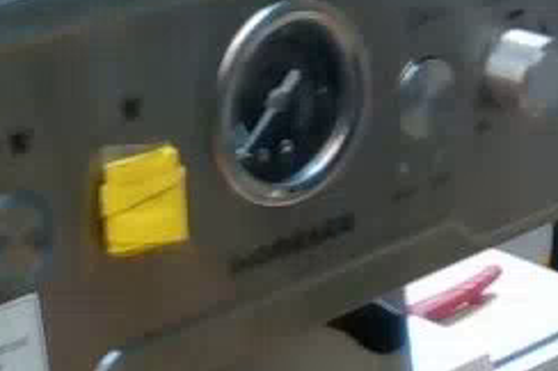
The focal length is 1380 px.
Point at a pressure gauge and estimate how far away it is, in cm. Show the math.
Pixel: (293, 74)
Edges: (285, 201), (298, 0)
Size in pixels = sqrt((298 - 285)**2 + (201 - 0)**2) = 201 px
Real size ~ 4.3 cm
Distance = focal length * real size / size in pixels = 1380 * 4.3 / 201 = 29.5 cm
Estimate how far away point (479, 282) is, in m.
0.847
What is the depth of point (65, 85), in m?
0.264
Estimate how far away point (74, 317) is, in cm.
28.4
